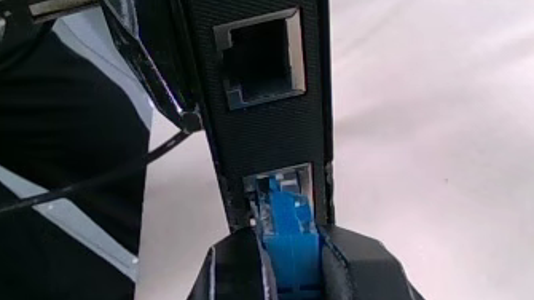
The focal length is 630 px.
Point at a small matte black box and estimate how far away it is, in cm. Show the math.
Position in the image: (239, 26)
Edge pixels: (183, 42), (326, 10)
Size in the image = sqrt((326 - 183)^2 + (42 - 10)^2) = 147 px
True size: about 2.0 cm
Depth = focal length * true size / size in the image = 630 * 2.0 / 147 = 8.6 cm
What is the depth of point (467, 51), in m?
0.287
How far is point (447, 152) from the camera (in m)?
0.256
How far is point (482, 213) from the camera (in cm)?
23.1
